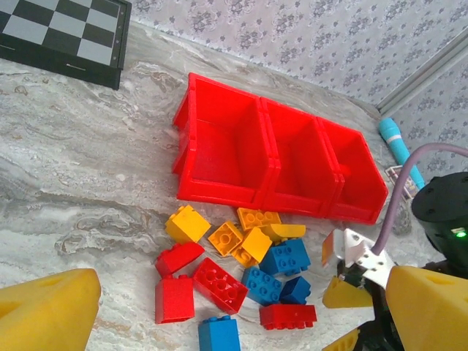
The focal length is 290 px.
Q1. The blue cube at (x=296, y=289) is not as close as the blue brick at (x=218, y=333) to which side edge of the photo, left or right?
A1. left

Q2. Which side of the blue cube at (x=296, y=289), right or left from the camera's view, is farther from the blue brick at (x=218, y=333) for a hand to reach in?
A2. right

